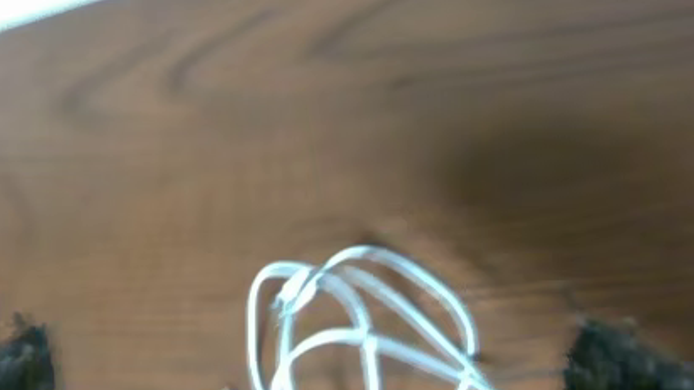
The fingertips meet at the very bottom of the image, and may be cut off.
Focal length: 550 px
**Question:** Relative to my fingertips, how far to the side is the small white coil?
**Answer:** Right 2 cm

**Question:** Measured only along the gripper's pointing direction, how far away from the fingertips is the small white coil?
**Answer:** 17 cm

